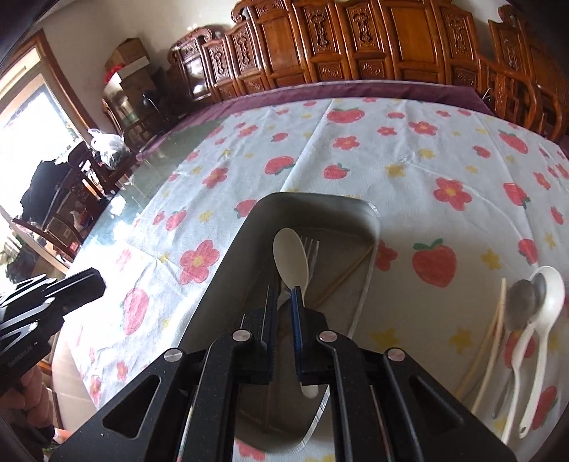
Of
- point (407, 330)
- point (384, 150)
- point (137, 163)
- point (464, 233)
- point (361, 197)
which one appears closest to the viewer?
point (407, 330)

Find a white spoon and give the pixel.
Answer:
(547, 295)

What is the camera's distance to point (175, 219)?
35.4 centimetres

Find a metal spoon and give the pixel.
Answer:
[522, 302]

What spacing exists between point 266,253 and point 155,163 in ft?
2.02

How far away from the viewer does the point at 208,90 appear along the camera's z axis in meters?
1.24

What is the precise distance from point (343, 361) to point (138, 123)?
6.053ft

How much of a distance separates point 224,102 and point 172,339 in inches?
57.35

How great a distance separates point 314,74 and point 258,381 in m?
1.27

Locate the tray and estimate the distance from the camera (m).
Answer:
[227,284], 0.194 m

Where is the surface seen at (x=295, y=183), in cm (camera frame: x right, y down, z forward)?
(1.8, -8.0, 30.2)

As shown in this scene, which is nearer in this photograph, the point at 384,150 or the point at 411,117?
the point at 384,150

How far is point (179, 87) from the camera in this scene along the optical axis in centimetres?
130.1

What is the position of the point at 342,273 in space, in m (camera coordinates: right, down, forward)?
(0.057, 0.032, 0.203)

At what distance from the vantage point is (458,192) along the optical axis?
0.21m

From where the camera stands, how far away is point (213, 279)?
179mm

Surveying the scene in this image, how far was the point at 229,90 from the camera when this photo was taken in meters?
1.18

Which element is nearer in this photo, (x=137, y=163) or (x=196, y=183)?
(x=196, y=183)

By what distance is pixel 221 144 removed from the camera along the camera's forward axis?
47.6 centimetres

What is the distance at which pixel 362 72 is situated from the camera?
79.8cm
